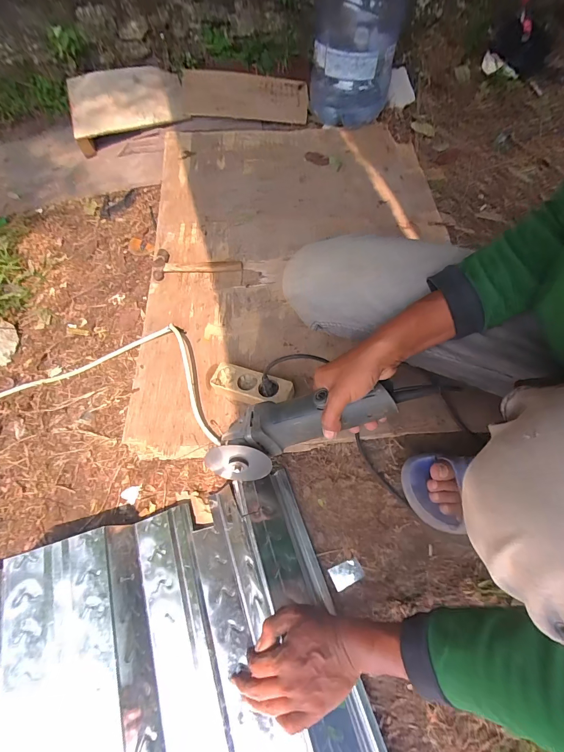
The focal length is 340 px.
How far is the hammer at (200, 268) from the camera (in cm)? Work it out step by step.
Opposite edges: (152, 273), (242, 262)
Physical span across the view ≈ 23.0 cm
Span in pixels = √((242 − 152)² + (273 − 262)²) = 91 px
Depth = focal length × physical span ÷ span in pixels = 340 × 23.0 ÷ 91 = 85.9 cm
